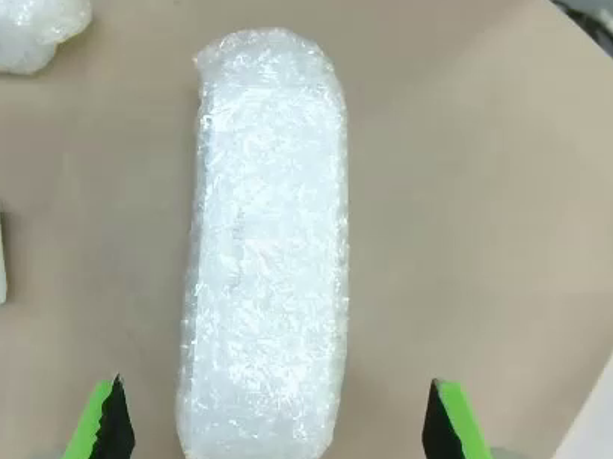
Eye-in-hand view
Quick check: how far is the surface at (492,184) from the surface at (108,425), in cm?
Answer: 24.3cm
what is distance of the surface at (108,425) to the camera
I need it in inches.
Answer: 4.5in
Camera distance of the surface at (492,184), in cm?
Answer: 29.2cm
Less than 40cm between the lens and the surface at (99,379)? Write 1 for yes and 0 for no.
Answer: 1
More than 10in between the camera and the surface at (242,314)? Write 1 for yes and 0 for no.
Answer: 0
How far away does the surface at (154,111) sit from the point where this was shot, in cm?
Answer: 26.0cm
